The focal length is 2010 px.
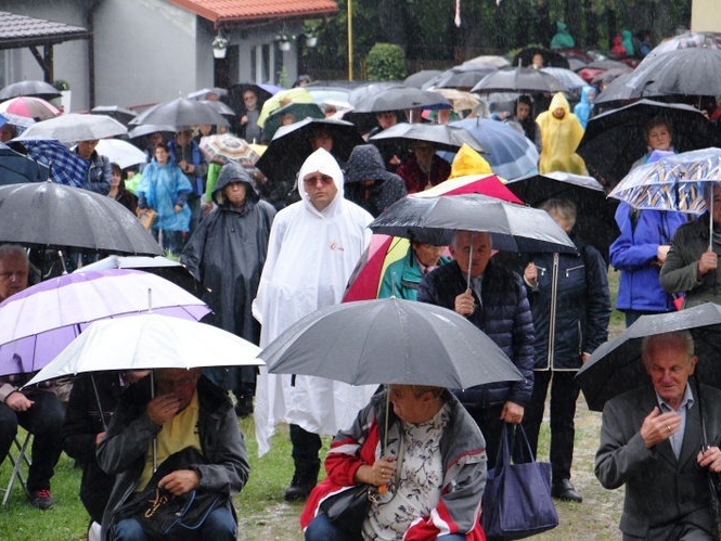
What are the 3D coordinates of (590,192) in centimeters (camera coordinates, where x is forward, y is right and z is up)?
(1282, 146, 50)

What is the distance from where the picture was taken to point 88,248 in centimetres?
1027

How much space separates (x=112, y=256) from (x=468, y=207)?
10.4ft

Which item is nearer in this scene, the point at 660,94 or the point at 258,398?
the point at 258,398

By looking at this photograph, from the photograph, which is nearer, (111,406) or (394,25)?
(111,406)

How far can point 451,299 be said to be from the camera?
33.7 feet

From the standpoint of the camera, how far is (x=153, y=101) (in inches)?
1902

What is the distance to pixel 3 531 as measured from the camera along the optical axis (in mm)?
11665

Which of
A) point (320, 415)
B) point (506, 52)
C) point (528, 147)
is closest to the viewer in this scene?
point (320, 415)

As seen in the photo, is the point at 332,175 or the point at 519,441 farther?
the point at 332,175

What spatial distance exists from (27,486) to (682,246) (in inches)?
169

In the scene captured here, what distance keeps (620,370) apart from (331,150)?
334 inches

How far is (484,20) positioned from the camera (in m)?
64.9

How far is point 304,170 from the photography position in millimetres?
12880

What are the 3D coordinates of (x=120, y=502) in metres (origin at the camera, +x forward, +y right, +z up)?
(8.60, -1.02, -0.99)

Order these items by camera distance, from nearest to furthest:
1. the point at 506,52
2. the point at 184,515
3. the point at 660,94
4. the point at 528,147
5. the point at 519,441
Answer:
the point at 184,515
the point at 519,441
the point at 660,94
the point at 528,147
the point at 506,52

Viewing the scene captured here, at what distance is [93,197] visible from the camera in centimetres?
1086

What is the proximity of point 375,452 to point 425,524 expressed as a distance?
42 cm

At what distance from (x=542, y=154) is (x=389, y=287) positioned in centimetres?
1274

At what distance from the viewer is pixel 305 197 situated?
12904 millimetres

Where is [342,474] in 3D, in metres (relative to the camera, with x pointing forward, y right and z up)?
(8.53, -0.08, -0.86)

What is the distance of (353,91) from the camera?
35665mm

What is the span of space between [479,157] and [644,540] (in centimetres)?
593
